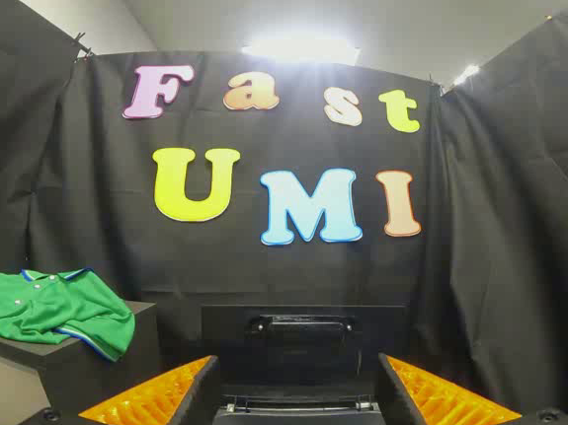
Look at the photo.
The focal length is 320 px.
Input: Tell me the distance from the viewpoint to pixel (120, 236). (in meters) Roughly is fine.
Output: 1.04
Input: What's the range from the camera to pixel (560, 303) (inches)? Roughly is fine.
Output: 26
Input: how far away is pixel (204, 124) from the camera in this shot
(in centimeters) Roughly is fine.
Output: 123
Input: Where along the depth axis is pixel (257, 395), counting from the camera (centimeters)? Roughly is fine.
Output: 47
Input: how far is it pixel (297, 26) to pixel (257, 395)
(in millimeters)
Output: 2991
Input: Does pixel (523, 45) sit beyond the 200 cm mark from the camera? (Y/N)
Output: N
